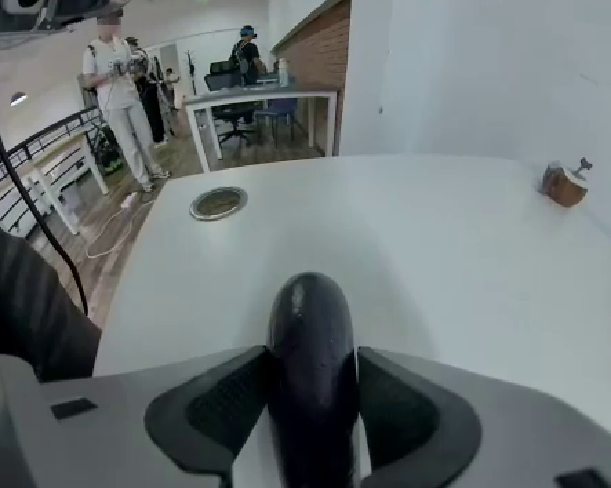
| the eggplant at x=311, y=378 → the spot at pixel x=465, y=343 length | 12.1 cm. |
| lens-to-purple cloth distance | Purple cloth not visible. |
| pixel of the round disc | x=218, y=203 |
